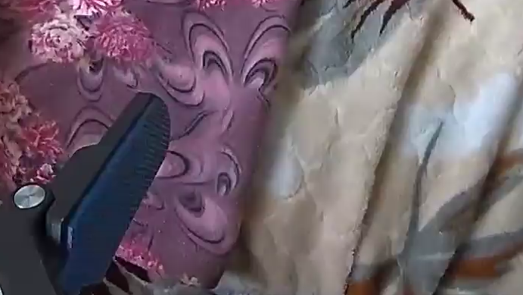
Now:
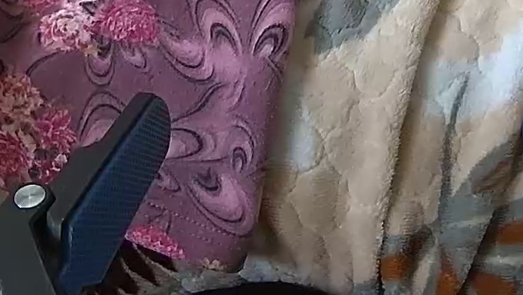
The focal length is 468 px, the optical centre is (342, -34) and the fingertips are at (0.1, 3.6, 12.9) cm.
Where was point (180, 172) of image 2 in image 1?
[166, 192]
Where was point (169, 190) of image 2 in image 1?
[153, 208]
